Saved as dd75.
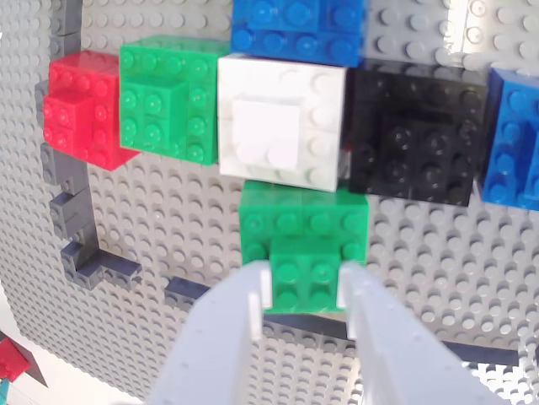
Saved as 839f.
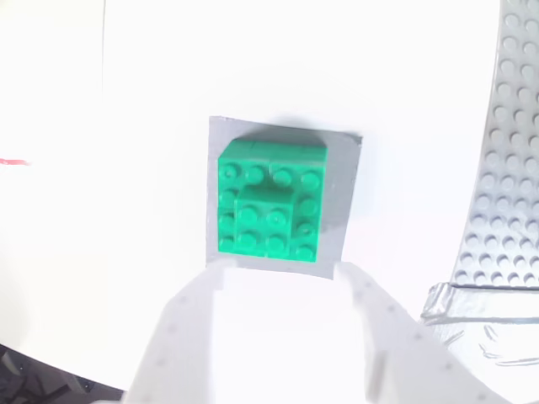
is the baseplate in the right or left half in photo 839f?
right
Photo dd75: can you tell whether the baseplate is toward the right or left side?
left
